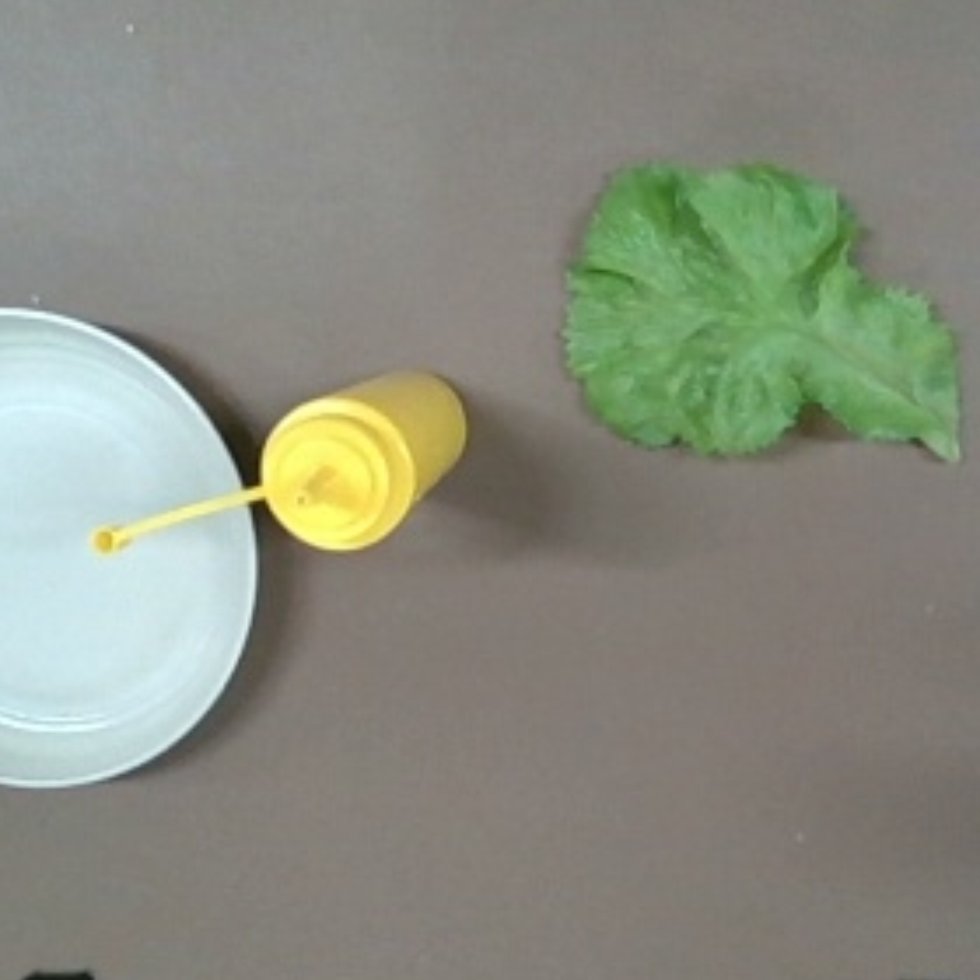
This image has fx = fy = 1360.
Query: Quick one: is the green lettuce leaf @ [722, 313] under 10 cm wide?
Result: no
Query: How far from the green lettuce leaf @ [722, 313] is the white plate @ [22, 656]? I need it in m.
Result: about 0.327 m
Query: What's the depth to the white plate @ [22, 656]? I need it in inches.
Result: about 22.6 in
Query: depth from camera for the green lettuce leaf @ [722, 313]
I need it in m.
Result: about 0.526 m
